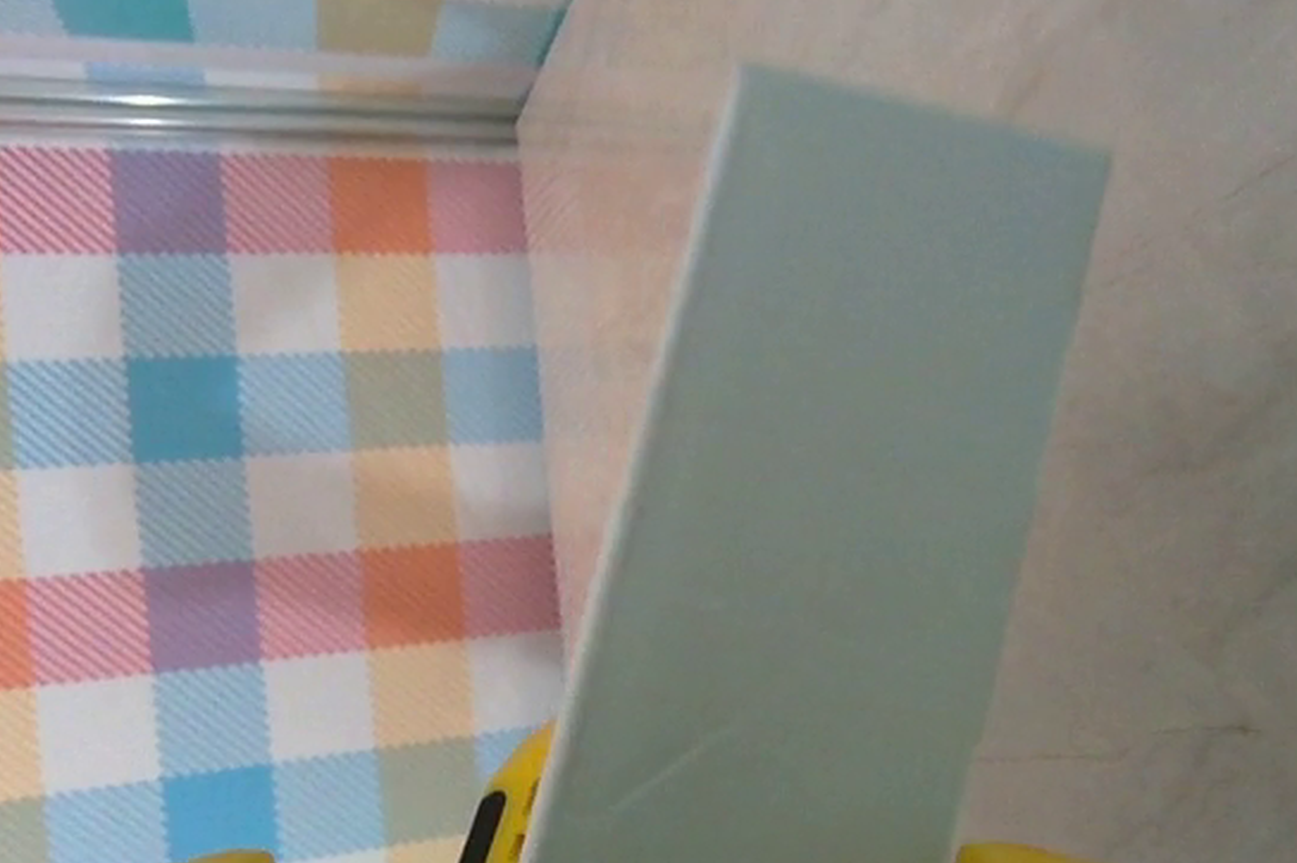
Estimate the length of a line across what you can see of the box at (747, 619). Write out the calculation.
Real size ≈ 4.1 cm
Edges: (600, 583), (993, 680)
Size in pixels = √((993 − 600)² + (680 − 583)²) = 405 px
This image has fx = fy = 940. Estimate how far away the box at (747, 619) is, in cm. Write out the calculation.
Depth = focal length × real size ÷ size in pixels = 940 × 4.1 ÷ 405 = 9.5 cm
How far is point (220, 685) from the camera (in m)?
0.785
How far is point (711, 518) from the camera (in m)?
0.096
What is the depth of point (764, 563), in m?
0.096
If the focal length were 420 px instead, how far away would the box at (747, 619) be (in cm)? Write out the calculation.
Depth = focal length × real size ÷ size in pixels = 420 × 4.1 ÷ 405 = 4.3 cm
